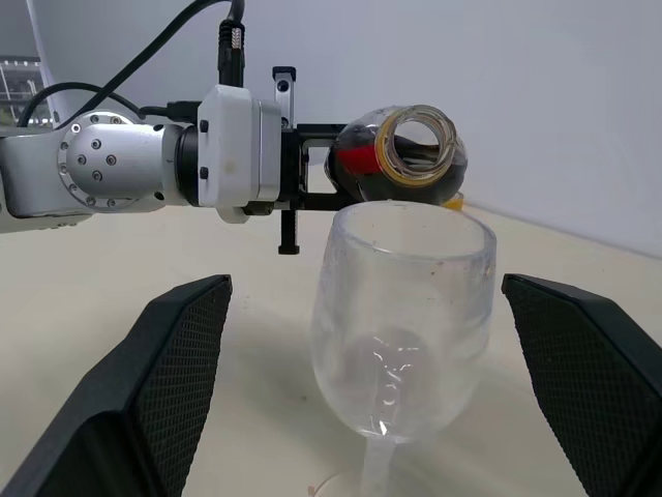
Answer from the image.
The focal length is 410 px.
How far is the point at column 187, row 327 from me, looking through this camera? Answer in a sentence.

The camera sees the point at column 187, row 327 at a depth of 0.076 meters.

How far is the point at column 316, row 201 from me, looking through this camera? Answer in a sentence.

The camera sees the point at column 316, row 201 at a depth of 0.234 meters.

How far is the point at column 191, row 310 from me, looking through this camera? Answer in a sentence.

The camera sees the point at column 191, row 310 at a depth of 0.078 meters.

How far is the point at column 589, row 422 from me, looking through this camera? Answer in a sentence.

The camera sees the point at column 589, row 422 at a depth of 0.071 meters.

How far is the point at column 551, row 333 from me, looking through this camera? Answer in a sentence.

The camera sees the point at column 551, row 333 at a depth of 0.084 meters.

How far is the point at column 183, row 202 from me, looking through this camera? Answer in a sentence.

The camera sees the point at column 183, row 202 at a depth of 0.246 meters.

